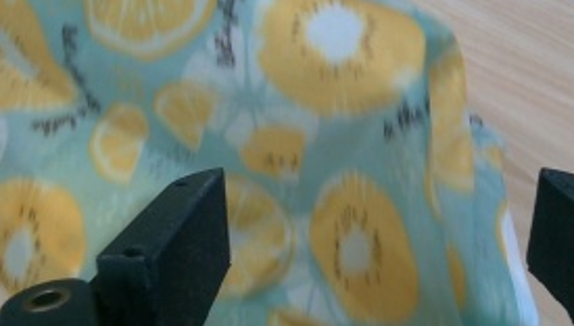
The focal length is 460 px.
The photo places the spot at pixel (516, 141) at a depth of twenty-nine centimetres.
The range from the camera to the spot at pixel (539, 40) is thirty-three centimetres.
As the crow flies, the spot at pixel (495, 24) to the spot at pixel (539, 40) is four centimetres.
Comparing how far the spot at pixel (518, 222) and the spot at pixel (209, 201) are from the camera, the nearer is the spot at pixel (209, 201).
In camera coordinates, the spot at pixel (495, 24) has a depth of thirty-five centimetres.
